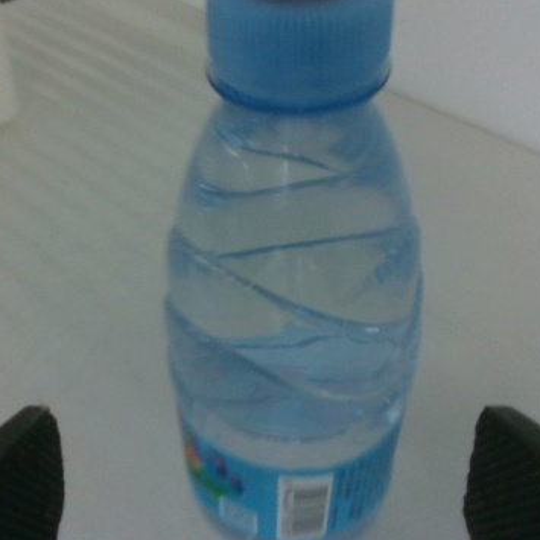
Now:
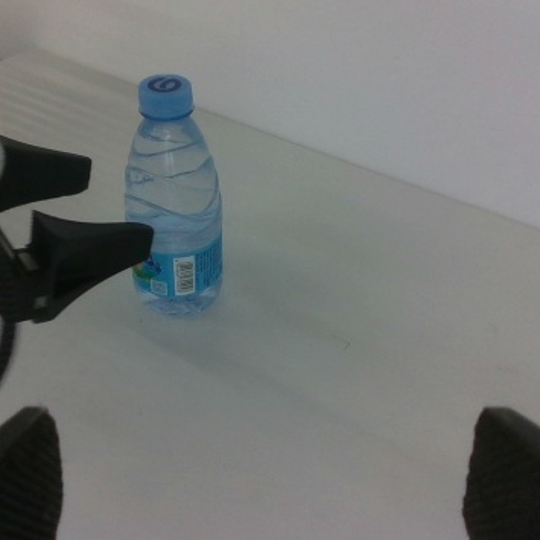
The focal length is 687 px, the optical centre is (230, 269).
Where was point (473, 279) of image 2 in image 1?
out of view
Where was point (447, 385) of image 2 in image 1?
out of view
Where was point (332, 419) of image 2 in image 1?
out of view
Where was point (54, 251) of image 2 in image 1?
moved
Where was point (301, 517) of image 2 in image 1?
out of view
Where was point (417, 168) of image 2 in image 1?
out of view
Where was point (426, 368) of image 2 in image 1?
out of view
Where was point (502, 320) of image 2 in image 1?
out of view
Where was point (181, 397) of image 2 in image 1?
out of view
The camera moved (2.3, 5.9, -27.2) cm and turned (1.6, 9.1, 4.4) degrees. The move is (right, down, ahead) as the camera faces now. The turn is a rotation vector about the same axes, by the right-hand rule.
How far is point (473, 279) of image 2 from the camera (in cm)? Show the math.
Same point in image 1: out of view, so can't triangulate
Estimated depth ≈ 53.6 cm
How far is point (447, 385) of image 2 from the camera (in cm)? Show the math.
Same point in image 1: out of view, so can't triangulate
Estimated depth ≈ 45.3 cm
